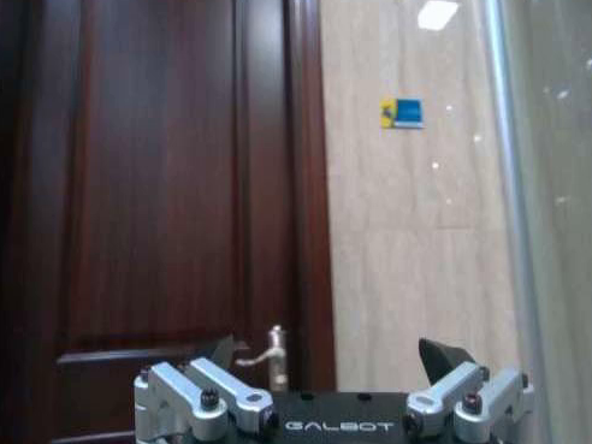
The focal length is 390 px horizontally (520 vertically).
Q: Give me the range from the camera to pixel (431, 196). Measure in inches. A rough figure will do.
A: 40
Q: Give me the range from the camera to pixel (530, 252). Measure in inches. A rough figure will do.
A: 39
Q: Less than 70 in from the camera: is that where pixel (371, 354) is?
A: Yes.
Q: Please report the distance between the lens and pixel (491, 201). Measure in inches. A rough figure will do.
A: 41
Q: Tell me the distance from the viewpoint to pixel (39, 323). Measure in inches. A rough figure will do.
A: 35
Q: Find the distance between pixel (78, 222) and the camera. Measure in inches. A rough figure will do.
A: 37
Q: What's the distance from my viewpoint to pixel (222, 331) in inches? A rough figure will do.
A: 37
